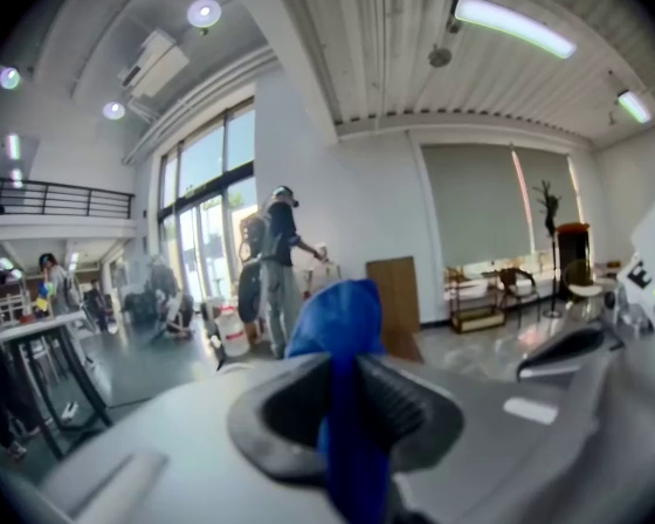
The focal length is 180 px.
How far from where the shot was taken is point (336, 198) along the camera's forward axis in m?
2.20

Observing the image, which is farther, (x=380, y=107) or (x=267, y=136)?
(x=267, y=136)

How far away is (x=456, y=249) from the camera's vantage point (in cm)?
192.9

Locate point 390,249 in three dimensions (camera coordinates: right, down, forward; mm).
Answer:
(772, -155, 2090)

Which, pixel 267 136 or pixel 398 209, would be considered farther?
pixel 267 136

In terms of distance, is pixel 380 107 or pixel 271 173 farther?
pixel 271 173

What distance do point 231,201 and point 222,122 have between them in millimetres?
1947

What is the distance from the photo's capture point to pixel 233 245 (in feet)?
9.82

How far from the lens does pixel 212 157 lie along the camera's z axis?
119.70 inches

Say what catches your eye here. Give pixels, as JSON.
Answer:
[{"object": "ceiling strip light", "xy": [514, 27]}, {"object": "blue towel", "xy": [345, 435]}]

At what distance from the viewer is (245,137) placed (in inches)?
110.87

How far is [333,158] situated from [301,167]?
1.534ft

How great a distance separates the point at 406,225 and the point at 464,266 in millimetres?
973

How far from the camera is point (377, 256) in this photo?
212.8 centimetres

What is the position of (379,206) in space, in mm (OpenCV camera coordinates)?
(644, -700, 2089)

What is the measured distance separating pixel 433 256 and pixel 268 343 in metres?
2.20

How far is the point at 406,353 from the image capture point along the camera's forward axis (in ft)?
4.73

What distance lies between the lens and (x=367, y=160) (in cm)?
208.5
